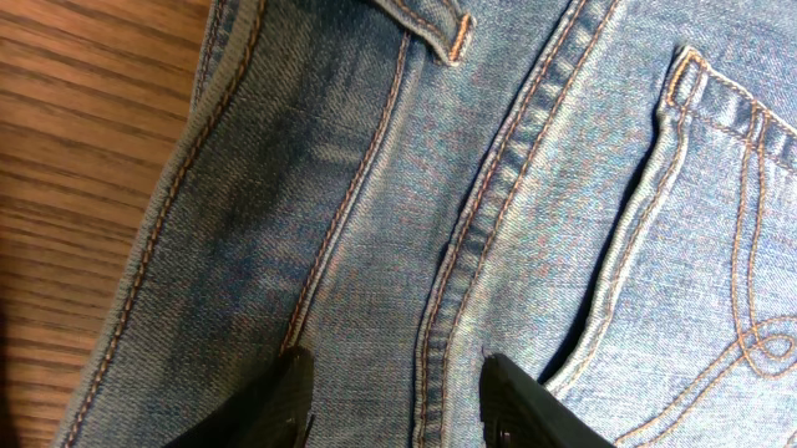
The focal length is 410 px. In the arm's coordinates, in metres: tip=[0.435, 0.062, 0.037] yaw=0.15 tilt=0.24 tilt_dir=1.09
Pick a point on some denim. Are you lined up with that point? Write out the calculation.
Denim: pixel (480, 178)
Where the gripper would land: (385, 318)
Gap right in the image ≈ 0.027 m
Gap up in the image ≈ 0.040 m
Image right, in the arm's axes = (cos(yaw), sin(yaw)) = (cos(0.15), sin(0.15)) = (0.989, 0.149)
Image up, in the arm's axes = (-sin(yaw), cos(yaw)) = (-0.149, 0.989)
Move = gap right × image right + gap up × image up = 0.027 × (0.989, 0.149) + 0.040 × (-0.149, 0.989) = (0.021, 0.044) m
Target = tip + move = (0.435, 0.062) + (0.021, 0.044) = (0.456, 0.106) m
Length of the move = √(0.021² + 0.044²) = 0.049 m
Lined up (within 0.02 m)? 0.049 ≥ 0.02, so no
